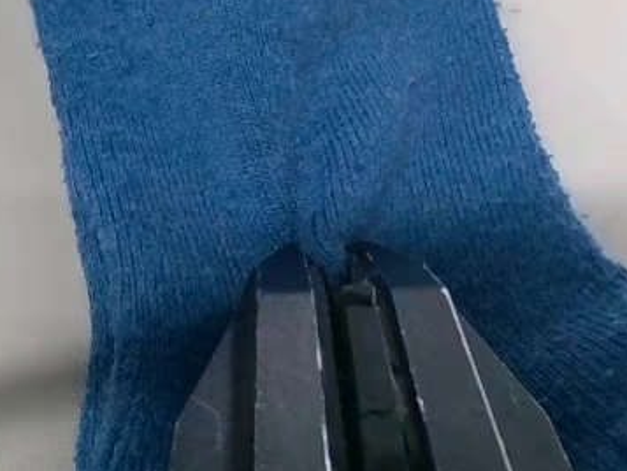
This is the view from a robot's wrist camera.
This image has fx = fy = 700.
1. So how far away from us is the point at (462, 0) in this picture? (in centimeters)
Looking through the camera, the point at (462, 0) is about 11.8 centimeters away.
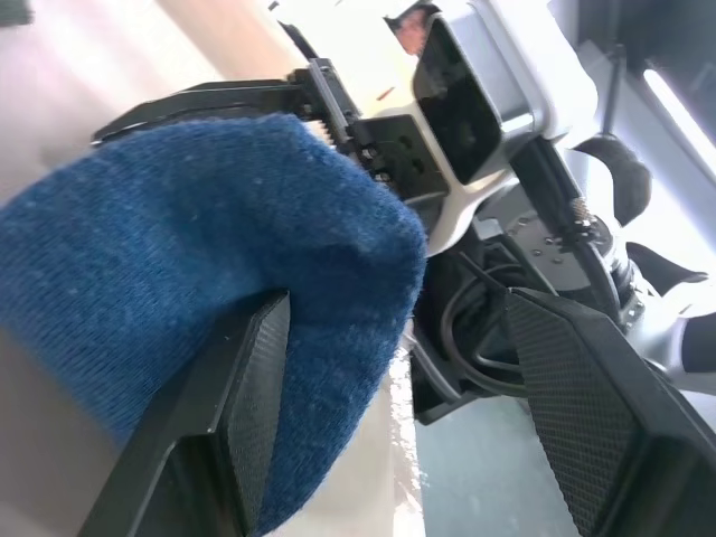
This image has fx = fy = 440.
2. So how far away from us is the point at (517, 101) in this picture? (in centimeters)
Looking through the camera, the point at (517, 101) is about 10.7 centimeters away.
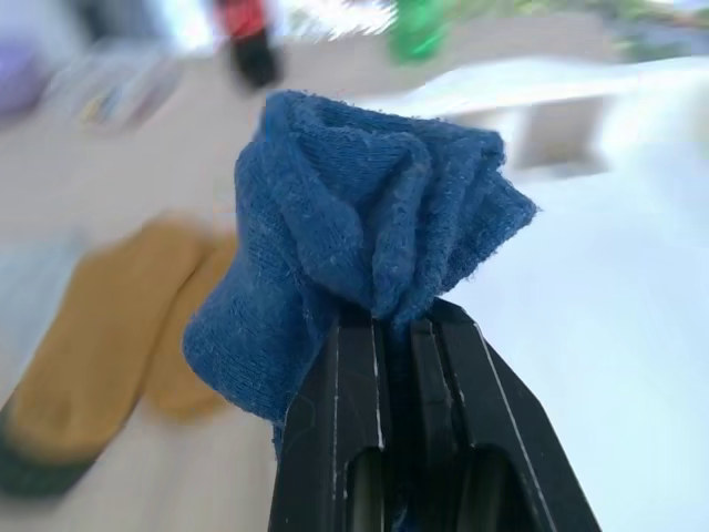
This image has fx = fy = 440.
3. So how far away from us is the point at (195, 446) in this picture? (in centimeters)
Looking through the camera, the point at (195, 446) is about 24.2 centimeters away.
